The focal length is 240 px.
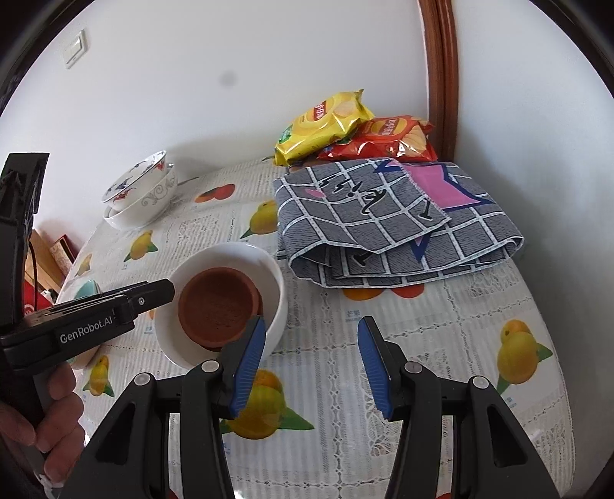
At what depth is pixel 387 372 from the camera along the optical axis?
74mm

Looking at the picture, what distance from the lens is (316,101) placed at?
41.1cm

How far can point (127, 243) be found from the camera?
0.371 m

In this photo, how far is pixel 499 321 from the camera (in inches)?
6.72

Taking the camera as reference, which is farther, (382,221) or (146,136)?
(146,136)

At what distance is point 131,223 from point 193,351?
0.342m

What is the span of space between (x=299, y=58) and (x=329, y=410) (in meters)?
0.550

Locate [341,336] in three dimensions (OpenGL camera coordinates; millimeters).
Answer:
(26, -65, -199)

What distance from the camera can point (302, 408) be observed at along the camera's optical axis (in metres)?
0.163

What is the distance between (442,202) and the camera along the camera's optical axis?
0.236 meters

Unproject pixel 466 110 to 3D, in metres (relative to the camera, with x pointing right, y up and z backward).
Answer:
(0.321, 0.316, -0.338)

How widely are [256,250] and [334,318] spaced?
0.093 m

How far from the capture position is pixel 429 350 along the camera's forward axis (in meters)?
0.173

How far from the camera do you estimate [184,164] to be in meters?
0.476

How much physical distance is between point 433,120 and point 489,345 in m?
0.491

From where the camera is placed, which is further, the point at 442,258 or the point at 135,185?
the point at 135,185

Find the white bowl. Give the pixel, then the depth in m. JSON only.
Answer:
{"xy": [273, 276], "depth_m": 0.188}

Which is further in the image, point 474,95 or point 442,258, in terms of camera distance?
point 474,95
